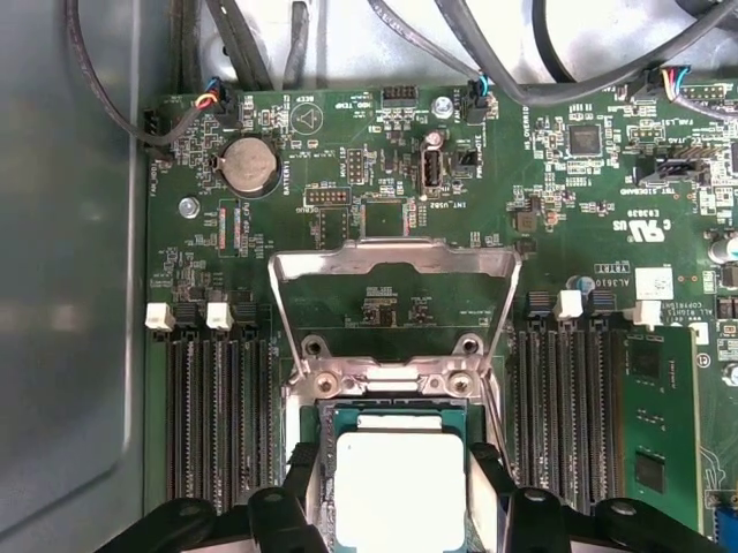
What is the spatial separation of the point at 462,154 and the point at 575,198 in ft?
0.149

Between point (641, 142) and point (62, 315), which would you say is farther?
point (641, 142)

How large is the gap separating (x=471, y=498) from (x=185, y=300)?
4.68 inches

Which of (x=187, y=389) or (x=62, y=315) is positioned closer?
(x=62, y=315)

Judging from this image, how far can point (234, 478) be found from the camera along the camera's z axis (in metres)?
0.162

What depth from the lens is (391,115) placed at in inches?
6.68

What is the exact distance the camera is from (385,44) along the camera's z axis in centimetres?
18.5

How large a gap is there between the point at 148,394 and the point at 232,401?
31mm

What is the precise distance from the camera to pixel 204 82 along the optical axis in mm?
189

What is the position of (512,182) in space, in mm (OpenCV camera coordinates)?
(53, -36, 167)

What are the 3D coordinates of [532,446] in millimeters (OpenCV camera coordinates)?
(58, 57, 159)

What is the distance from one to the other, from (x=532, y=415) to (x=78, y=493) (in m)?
0.146

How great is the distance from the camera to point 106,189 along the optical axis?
0.492ft

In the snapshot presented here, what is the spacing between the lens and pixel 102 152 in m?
0.148

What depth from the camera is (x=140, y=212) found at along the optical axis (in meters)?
0.168

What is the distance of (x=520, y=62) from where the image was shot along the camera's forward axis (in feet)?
0.594

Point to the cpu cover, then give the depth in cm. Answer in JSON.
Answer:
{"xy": [392, 259], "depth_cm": 16.6}

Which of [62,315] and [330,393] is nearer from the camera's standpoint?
[62,315]
